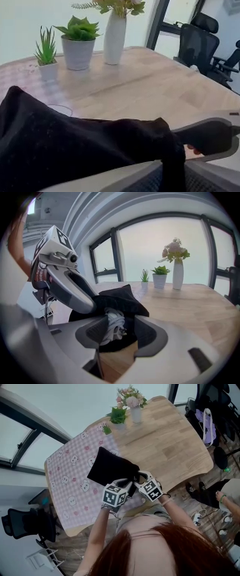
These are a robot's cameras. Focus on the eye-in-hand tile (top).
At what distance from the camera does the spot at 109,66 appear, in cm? 49.9 centimetres
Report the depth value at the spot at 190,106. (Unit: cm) 33.9 centimetres
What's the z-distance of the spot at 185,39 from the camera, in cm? 117.6 centimetres
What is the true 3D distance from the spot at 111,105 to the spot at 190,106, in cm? 22.9 centimetres
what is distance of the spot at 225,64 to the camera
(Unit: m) 1.821 metres
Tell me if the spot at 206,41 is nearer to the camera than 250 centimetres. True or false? true
